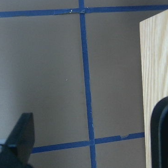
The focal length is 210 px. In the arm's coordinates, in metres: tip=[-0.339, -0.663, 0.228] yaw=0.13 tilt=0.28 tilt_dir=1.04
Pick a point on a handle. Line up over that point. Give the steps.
Handle: at (161, 141)
Going straight down, the gripper lands at: (69, 90)
Offset right in the image ~ 0.035 m
Offset up in the image ~ -0.011 m
Image right, in the arm's axes = (cos(yaw), sin(yaw)) = (cos(0.13), sin(0.13)) = (0.992, 0.130)
Image up, in the arm's axes = (-sin(yaw), cos(yaw)) = (-0.130, 0.992)
Move = offset right * image right + offset up * image up = 0.035 * (0.992, 0.130) + (-0.011) * (-0.130, 0.992) = (0.036, -0.006) m
Target = tip + move = (-0.339, -0.663) + (0.036, -0.006) = (-0.303, -0.669) m
Distance to move = sqrt(0.036**2 + (-0.006)**2) = 0.036 m
Lined up before the move (within 0.02 m)? 0.036 >= 0.02, so no
